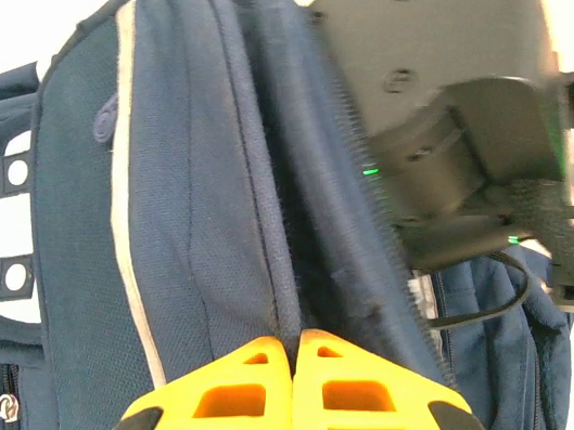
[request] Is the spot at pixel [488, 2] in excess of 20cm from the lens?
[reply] No.
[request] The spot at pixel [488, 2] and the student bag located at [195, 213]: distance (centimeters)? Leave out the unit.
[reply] 8.4
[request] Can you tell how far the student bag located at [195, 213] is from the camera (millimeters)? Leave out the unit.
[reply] 106
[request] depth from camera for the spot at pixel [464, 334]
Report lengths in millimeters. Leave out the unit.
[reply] 255
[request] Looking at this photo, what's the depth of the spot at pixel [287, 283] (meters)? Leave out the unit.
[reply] 0.089
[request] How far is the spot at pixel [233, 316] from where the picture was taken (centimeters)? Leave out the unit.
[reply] 10.2
